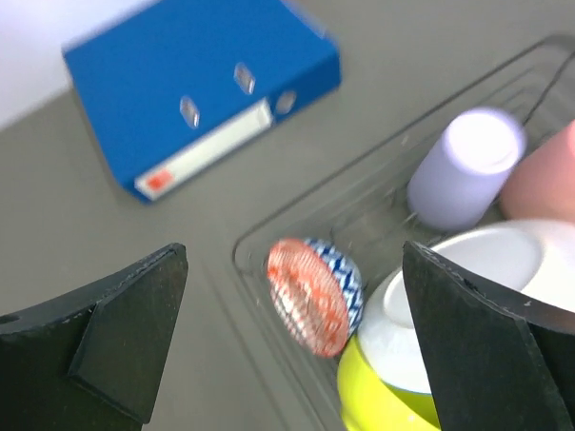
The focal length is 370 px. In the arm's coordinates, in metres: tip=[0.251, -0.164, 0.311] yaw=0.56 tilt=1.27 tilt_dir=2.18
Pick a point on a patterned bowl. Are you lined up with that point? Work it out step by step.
Patterned bowl: pixel (310, 293)
Spot straight below the gripper: (329, 309)
Error right in the image ~ -0.017 m
Error up in the image ~ 0.016 m
Image right, in the arm's axes = (cos(yaw), sin(yaw)) = (cos(0.56), sin(0.56)) = (0.847, 0.531)
Image up, in the arm's axes = (-sin(yaw), cos(yaw)) = (-0.531, 0.847)
Move = error right * image right + error up * image up = -0.017 * (0.847, 0.531) + 0.016 * (-0.531, 0.847) = (-0.023, 0.005) m
New position = tip + move = (0.251, -0.164) + (-0.023, 0.005) = (0.228, -0.159) m
Length of the move = sqrt((-0.023)**2 + 0.005**2) = 0.024 m
Lined up (within 0.02 m)? 0.024 >= 0.02, so no
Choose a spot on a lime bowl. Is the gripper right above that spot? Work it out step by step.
Lime bowl: pixel (390, 394)
Spot straight below the gripper: (329, 309)
Error right in the image ~ 0.044 m
Error up in the image ~ -0.063 m
Image right, in the arm's axes = (cos(yaw), sin(yaw)) = (cos(0.56), sin(0.56)) = (0.847, 0.531)
Image up, in the arm's axes = (-sin(yaw), cos(yaw)) = (-0.531, 0.847)
Move = error right * image right + error up * image up = 0.044 * (0.847, 0.531) + (-0.063) * (-0.531, 0.847) = (0.071, -0.030) m
New position = tip + move = (0.251, -0.164) + (0.071, -0.030) = (0.322, -0.194) m
Length of the move = sqrt(0.071**2 + (-0.030)**2) = 0.077 m
Lined up (within 0.02 m)? 0.077 >= 0.02, so no
